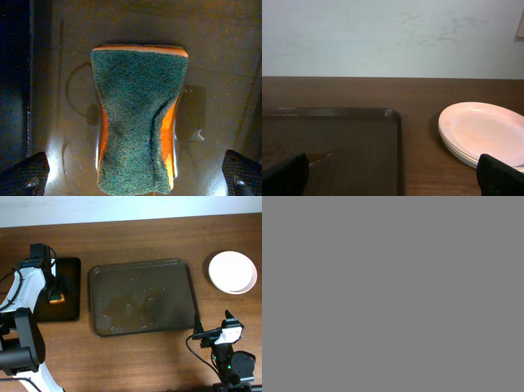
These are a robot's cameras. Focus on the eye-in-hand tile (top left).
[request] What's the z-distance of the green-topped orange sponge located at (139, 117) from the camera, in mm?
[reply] Around 104 mm.
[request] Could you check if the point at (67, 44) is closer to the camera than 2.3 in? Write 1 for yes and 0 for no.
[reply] 0
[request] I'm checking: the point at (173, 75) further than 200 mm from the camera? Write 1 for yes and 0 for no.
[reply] 0
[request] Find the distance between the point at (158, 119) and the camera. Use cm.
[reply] Somewhere near 10.6 cm.
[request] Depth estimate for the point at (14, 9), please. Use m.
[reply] Looks like 0.110 m.
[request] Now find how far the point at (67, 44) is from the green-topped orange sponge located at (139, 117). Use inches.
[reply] Somewhere around 2.9 in.
